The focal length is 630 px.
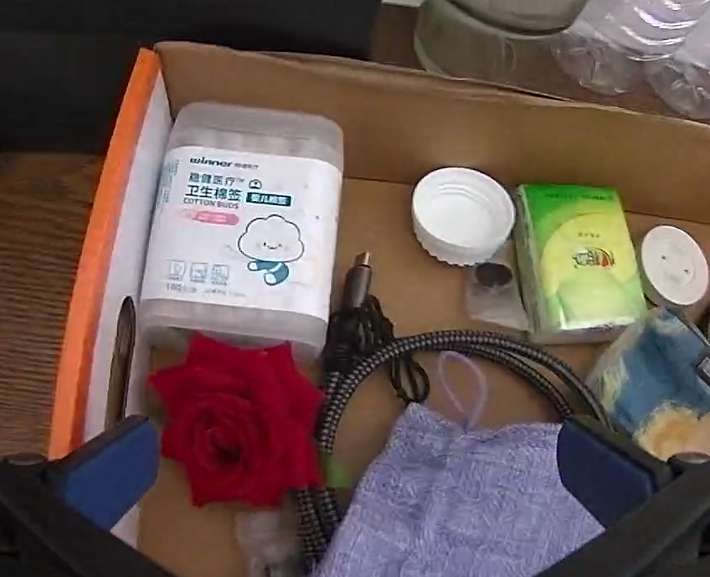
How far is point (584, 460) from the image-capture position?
0.390 ft

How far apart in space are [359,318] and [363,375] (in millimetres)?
22

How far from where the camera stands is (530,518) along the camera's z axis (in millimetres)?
178

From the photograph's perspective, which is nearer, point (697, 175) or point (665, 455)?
point (665, 455)

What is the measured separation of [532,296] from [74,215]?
191 millimetres

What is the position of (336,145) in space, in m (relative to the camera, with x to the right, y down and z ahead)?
(-0.007, -0.052, 0.225)

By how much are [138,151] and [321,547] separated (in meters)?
0.139

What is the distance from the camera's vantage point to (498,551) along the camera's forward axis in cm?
17.6

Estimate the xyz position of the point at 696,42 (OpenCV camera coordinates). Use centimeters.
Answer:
(17.5, -12.5, 26.8)

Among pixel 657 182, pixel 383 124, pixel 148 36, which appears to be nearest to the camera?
pixel 148 36

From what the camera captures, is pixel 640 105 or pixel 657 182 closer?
pixel 657 182

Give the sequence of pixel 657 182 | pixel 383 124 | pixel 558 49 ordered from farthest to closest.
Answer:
pixel 558 49, pixel 657 182, pixel 383 124

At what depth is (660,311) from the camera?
231mm

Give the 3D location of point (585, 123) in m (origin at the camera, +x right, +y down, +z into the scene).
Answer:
(0.089, -0.063, 0.225)

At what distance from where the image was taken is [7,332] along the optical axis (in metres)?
0.220

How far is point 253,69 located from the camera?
203 millimetres

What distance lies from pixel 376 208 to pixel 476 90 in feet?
0.221

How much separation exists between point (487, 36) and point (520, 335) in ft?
0.424

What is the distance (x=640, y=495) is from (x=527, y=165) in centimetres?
18.1

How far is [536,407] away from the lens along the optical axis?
23.8 centimetres

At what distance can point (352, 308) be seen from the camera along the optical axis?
0.748 feet

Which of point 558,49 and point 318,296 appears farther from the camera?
point 558,49

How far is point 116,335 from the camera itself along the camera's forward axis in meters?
0.178
